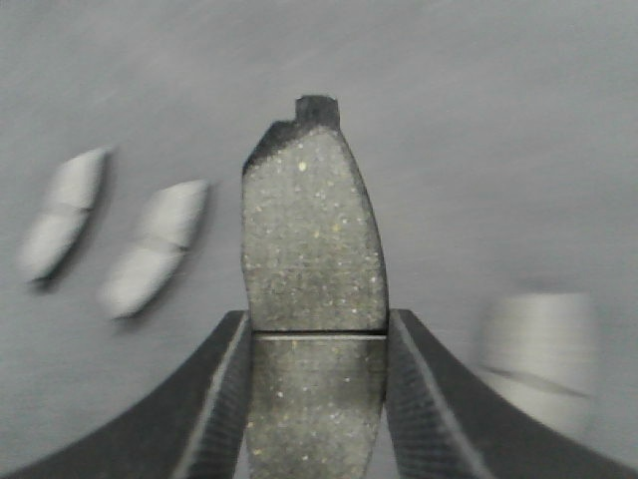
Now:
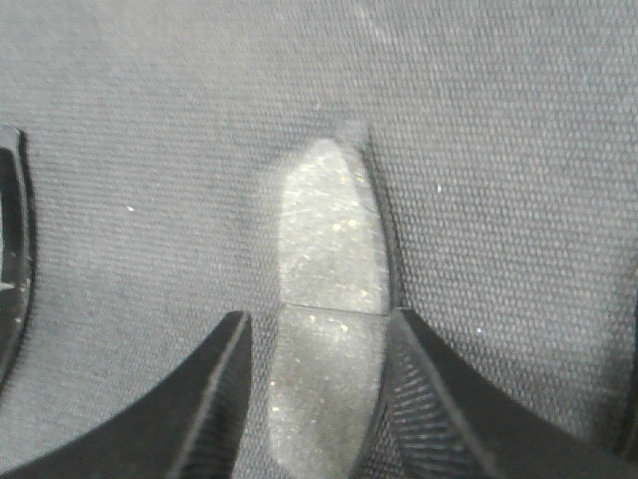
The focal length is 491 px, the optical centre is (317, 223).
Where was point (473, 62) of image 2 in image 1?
[424, 206]
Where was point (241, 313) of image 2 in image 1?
on the gripper
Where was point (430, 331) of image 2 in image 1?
on the gripper
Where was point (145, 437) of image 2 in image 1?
on the gripper
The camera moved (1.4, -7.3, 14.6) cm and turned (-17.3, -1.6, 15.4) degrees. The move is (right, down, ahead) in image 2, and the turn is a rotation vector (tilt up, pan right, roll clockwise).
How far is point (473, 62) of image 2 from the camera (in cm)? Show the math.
Same point in image 1: (424, 206)
Lens distortion: small
Without the rotation = (424, 206) rotated by (17.3, 1.6, -15.4) degrees = (416, 20)
Shift in x = 416 - 473 = -57 px
Pixels from centre = 416 - 317 = 99 px
Depth = (focal length × move right - pixels from centre × move ahead) / shift = (491 × 1.4 - 99 × 14.6) / (-57) = (687.4 - 1445.4) / (-57) = -758 / (-57) = 13.3 cm
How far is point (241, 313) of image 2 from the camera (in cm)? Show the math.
Same point in image 1: it moves with the camera, so can't triangulate
Estimated depth ≈ 11.2 cm
